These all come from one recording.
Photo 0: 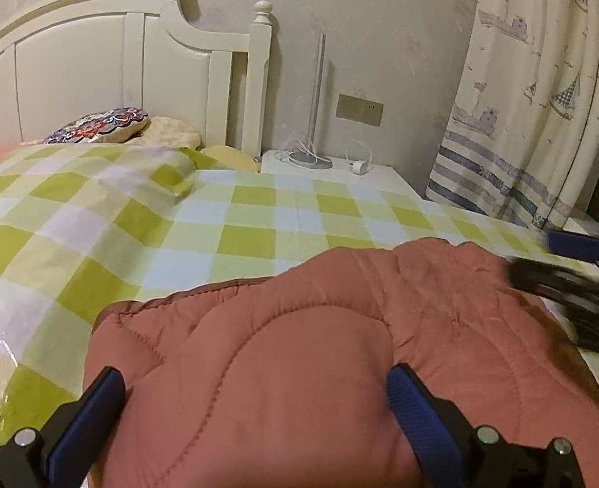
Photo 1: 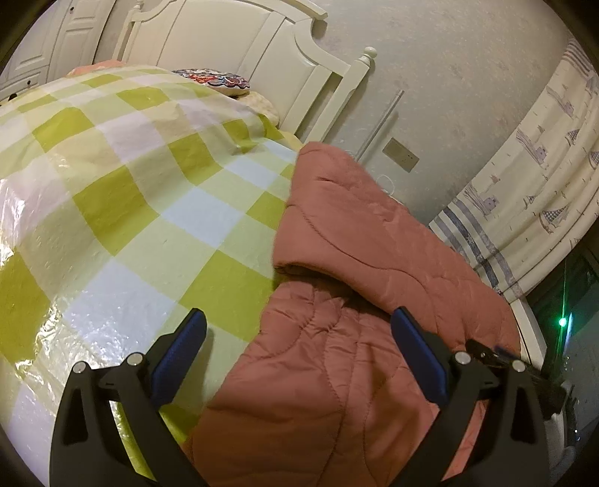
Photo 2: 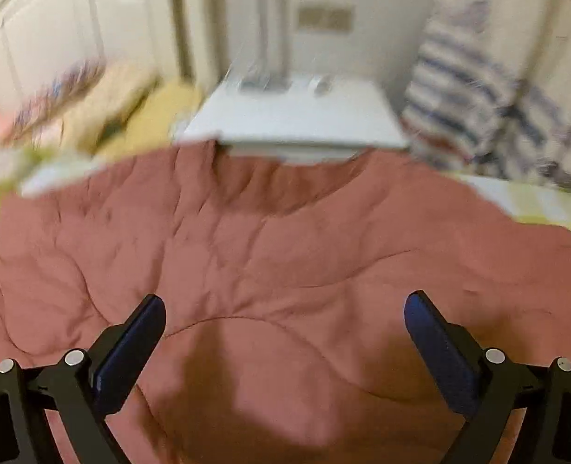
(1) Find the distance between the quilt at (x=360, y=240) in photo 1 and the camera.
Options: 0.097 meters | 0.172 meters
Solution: 0.172 meters
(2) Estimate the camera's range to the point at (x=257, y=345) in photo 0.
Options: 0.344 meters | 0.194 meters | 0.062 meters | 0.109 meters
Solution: 0.109 meters
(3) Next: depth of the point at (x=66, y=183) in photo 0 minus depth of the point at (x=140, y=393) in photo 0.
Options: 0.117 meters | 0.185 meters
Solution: 0.185 meters
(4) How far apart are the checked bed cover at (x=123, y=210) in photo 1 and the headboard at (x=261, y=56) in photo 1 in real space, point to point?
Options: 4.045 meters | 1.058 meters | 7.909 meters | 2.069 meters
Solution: 1.058 meters
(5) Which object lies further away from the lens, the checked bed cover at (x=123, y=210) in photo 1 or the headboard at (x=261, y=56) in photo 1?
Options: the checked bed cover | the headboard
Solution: the headboard
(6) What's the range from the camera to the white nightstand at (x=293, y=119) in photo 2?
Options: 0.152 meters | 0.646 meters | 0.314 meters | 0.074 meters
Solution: 0.646 meters
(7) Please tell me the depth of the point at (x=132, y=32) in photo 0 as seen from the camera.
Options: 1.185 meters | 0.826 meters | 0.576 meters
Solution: 0.826 meters
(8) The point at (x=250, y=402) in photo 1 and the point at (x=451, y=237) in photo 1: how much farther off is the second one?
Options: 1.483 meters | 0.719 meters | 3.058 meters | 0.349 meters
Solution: 0.719 meters
